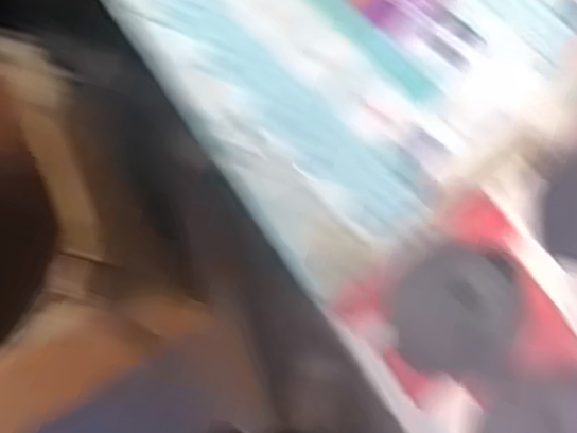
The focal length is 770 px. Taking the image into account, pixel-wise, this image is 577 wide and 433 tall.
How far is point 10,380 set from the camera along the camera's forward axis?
1.020 m

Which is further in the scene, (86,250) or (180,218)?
(180,218)

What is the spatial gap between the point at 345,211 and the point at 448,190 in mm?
112

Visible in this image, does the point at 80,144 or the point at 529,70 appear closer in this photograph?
the point at 529,70

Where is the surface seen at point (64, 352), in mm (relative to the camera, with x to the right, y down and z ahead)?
(-278, 173, 1049)

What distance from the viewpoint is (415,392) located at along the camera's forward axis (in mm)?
768

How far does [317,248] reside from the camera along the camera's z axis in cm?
82.0

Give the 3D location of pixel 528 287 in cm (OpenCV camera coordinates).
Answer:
(24.6, 7.2, 76.4)

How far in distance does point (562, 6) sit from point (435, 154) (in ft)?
0.751

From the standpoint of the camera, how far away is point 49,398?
105.0 cm

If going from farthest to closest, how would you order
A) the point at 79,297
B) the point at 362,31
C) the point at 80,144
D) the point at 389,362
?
the point at 80,144 → the point at 79,297 → the point at 362,31 → the point at 389,362

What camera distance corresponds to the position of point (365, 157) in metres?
0.840

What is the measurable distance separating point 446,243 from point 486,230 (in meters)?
0.044

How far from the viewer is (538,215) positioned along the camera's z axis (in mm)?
810

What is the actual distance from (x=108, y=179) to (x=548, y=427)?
1.403 metres

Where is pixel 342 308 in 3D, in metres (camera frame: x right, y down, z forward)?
(0.057, 0.094, 0.795)

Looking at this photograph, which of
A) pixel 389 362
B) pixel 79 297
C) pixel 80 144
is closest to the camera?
pixel 389 362

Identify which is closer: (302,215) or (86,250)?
(302,215)

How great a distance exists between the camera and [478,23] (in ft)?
2.791

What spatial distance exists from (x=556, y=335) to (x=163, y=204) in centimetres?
132.5

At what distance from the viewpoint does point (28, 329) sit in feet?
3.381

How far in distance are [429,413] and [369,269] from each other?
15.7 cm

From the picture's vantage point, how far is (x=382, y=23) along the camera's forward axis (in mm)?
862
